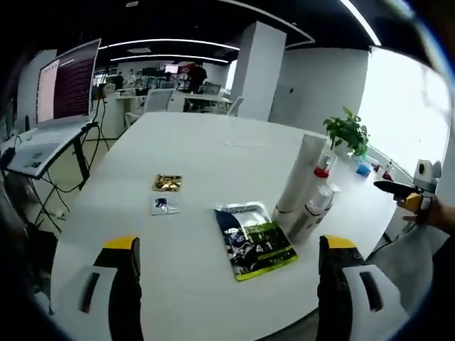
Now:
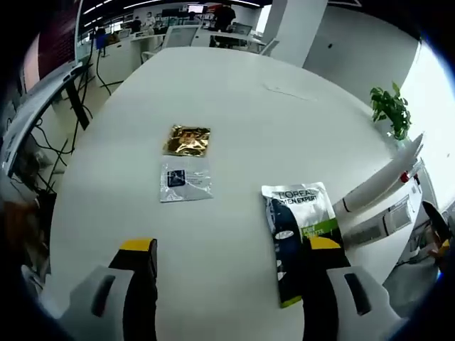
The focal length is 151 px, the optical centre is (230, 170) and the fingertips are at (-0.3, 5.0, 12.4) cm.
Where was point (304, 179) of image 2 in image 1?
[249, 199]
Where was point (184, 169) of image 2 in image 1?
[166, 197]
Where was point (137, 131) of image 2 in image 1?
[133, 177]
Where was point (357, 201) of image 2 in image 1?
[283, 201]
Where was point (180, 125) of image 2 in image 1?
[162, 174]
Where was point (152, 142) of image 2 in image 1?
[144, 183]
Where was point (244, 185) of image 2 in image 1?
[204, 206]
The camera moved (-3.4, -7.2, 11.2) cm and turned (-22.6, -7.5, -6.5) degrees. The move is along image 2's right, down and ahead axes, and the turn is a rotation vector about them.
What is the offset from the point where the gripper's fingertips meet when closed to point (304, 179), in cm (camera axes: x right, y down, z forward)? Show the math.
Same point in image 1: (249, 199)
Lens distortion: too large to triangulate
Depth by eye ≈ 21.5 cm
Right of the camera ≈ 11.6 cm
Down from the camera ≈ 1.4 cm
Offset = (right, down, depth) − fingertips = (11.6, 1.4, 21.5) − (-0.3, 5.0, 12.4) = (11.9, -3.6, 9.1) cm
Would the fingertips close on that exact spot? no
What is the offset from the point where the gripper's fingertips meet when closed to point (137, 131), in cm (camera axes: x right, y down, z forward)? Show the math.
Same point in image 1: (133, 177)
Lens distortion: too large to triangulate
Depth by eye ≈ 21.4 cm
Right of the camera ≈ -15.7 cm
Down from the camera ≈ -6.5 cm
Offset = (right, down, depth) − fingertips = (-15.7, -6.5, 21.4) − (-0.3, 5.0, 12.4) = (-15.4, -11.5, 9.0) cm
Would the fingertips close on that exact spot? no
